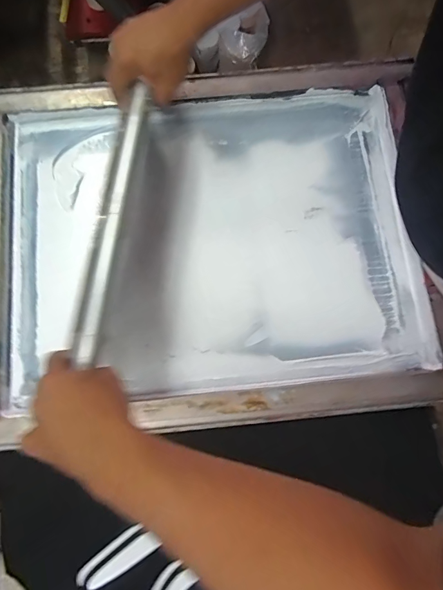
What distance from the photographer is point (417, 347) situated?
519 mm

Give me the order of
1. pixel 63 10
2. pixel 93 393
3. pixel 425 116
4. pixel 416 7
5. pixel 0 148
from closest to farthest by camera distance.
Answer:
pixel 93 393
pixel 425 116
pixel 0 148
pixel 63 10
pixel 416 7

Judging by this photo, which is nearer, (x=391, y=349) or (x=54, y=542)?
(x=391, y=349)

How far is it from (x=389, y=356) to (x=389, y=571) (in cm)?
32.7

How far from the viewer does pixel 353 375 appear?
1.664 ft

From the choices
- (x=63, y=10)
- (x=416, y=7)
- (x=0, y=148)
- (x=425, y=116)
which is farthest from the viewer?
(x=416, y=7)

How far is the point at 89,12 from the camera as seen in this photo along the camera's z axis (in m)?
1.105

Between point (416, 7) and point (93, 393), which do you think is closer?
point (93, 393)

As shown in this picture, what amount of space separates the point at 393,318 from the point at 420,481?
0.670ft

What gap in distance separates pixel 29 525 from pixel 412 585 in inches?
23.29

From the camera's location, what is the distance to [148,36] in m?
0.324

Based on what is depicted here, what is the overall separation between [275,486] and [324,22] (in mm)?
1643

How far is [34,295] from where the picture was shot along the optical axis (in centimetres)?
49.6

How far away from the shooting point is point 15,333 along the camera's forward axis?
1.613 feet

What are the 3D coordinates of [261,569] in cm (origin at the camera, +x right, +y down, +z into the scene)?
(2.1, 14.6, 23.2)

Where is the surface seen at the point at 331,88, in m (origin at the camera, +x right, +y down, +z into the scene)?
(0.169, -0.319, 0.508)

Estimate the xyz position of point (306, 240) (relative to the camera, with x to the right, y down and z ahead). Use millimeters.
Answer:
(121, -83, 510)

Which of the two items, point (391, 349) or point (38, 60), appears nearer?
point (391, 349)

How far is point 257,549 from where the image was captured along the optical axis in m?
0.237

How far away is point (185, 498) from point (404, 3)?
80.33 inches

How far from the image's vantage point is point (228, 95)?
1.619ft

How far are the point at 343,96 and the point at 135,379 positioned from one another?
20.08 inches

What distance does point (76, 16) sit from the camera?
1094mm
